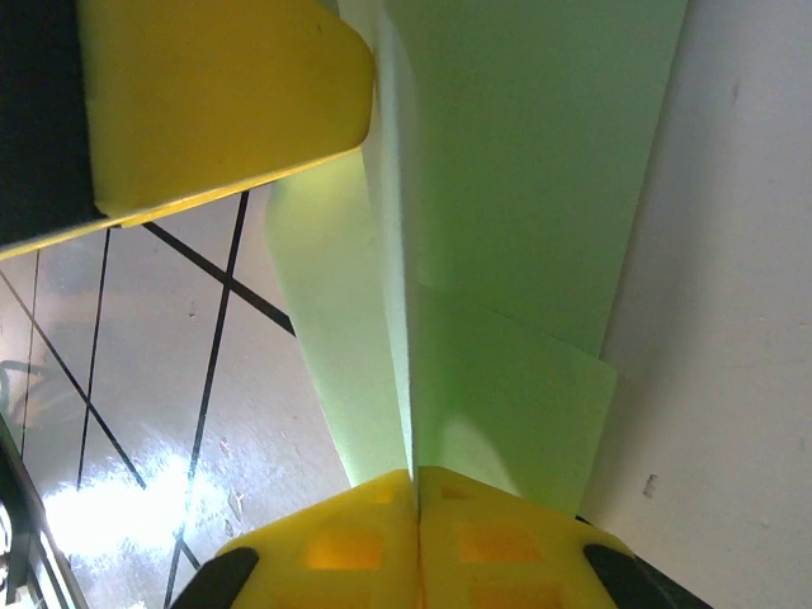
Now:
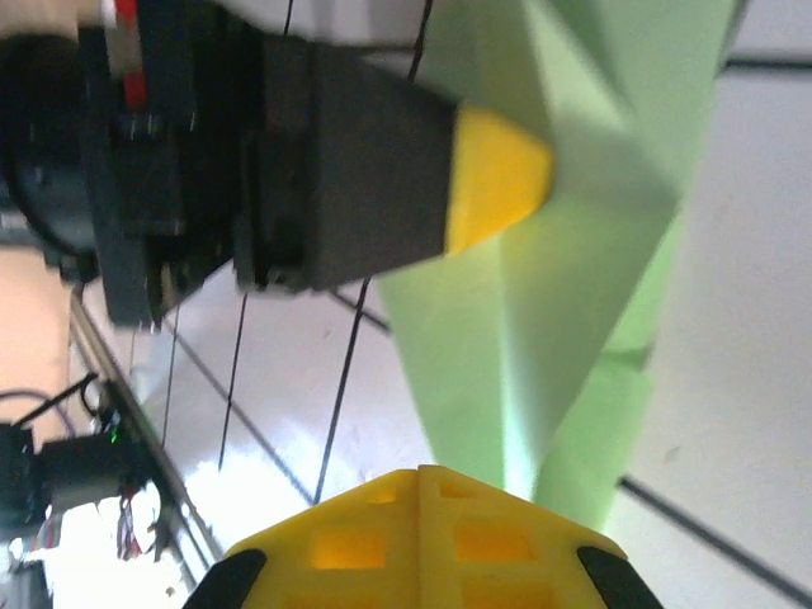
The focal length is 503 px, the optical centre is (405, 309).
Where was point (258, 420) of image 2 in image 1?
[118, 429]
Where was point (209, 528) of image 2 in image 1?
[69, 560]
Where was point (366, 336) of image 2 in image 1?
[234, 318]
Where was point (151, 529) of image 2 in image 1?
[4, 562]
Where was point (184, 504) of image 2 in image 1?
[42, 531]
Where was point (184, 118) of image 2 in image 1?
out of view
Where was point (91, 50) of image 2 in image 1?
moved
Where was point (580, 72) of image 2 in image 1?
out of view
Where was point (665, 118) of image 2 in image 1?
out of view
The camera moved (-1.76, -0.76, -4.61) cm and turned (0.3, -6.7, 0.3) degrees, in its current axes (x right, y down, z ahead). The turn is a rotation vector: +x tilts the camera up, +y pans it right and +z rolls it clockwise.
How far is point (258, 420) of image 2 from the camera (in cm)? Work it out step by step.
Same point in image 1: (118, 429)
Lens distortion: small
Without the rotation = (118, 429) rotated by (-0.3, 6.7, -0.3) degrees = (192, 426)
Shift in x = 192 − 258 = -66 px
Pixels from centre = 192 − 405 = -213 px
Depth = (focal length × move right − pixels from centre × move ahead) ÷ shift = (503 × (-1.76) − (-213) × (-4.61)) ÷ (-66) = (-885.28 − 981.93) ÷ (-66) = -1867.21 ÷ (-66) = 28.3 cm
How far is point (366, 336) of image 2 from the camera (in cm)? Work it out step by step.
Same point in image 1: (234, 318)
Lens distortion: small
Without the rotation = (234, 318) rotated by (-0.3, 6.7, -0.3) degrees = (297, 321)
Shift in x = 297 − 366 = -69 px
Pixels from centre = 297 − 405 = -108 px
Depth = (focal length × move right − pixels from centre × move ahead) ÷ shift = (503 × (-1.76) − (-108) × (-4.61)) ÷ (-69) = (-885.28 − 497.88) ÷ (-69) = -1383.16 ÷ (-69) = 20.0 cm
